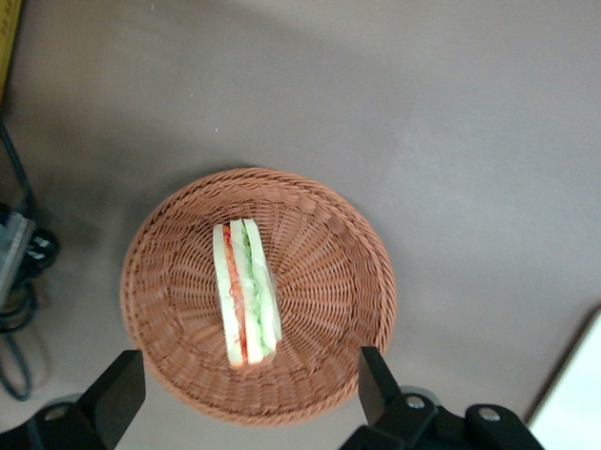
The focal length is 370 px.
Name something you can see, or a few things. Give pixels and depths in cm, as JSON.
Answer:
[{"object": "sandwich", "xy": [245, 292], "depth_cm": 35.0}, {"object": "basket", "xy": [328, 282], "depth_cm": 42.5}, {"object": "tray", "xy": [581, 397], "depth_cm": 46.3}]

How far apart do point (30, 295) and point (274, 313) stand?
31.4 cm

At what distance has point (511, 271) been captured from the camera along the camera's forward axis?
437 millimetres

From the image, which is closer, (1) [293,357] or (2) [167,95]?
(2) [167,95]

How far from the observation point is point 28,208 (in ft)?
1.40

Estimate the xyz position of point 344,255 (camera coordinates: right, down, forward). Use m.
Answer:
(0.051, 0.034, 0.423)

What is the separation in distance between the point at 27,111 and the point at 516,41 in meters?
0.53

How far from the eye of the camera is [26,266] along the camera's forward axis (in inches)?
16.19

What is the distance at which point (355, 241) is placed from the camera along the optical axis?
1.265 ft

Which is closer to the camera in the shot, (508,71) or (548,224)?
(508,71)

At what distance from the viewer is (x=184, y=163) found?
1.368 ft

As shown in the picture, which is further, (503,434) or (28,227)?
(28,227)

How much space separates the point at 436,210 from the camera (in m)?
0.42

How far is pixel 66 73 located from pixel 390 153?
0.36m

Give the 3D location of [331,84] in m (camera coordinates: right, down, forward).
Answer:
(0.033, -0.151, 0.399)

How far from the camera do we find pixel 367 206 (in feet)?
1.39

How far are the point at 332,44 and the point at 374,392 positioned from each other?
0.37m

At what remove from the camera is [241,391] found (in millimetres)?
440
